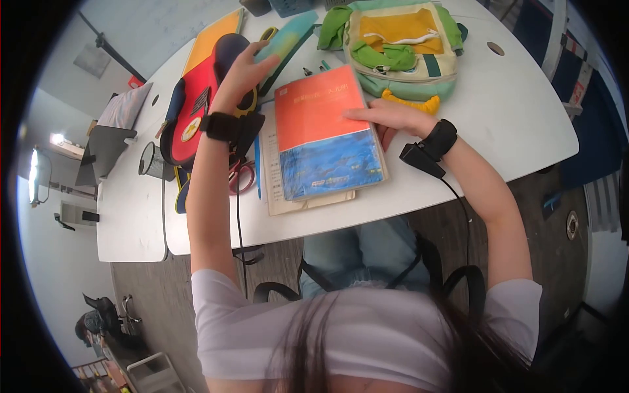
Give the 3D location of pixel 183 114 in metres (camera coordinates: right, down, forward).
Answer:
(-0.346, -0.191, 0.366)

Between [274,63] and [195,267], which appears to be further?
[274,63]

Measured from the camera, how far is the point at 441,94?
28.0 centimetres

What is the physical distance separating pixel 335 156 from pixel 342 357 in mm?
250

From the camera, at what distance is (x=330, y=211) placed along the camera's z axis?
31.4 cm

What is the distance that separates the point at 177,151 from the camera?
329 millimetres

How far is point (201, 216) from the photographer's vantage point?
228 millimetres

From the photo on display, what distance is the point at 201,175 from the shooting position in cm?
22.4

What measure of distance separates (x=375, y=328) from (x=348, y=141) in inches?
9.70

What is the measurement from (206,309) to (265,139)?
0.299 m

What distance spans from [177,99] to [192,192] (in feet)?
1.121

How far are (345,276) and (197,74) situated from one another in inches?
26.28

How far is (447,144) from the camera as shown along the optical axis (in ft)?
0.758

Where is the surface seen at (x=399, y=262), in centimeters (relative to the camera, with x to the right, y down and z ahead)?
(17.7, 16.8, 45.6)

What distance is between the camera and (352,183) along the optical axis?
277 mm

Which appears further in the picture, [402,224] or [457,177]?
[402,224]

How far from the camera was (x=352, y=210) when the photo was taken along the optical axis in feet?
1.016

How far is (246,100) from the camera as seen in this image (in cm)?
33.7

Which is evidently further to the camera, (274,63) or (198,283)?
(274,63)

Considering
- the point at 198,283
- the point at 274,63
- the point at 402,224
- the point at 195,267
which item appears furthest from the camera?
the point at 402,224

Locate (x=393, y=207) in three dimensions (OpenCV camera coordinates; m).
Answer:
(0.101, 0.020, 0.303)

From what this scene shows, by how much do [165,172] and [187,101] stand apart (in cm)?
21.5

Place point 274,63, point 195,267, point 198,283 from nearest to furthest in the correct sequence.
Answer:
point 198,283
point 195,267
point 274,63
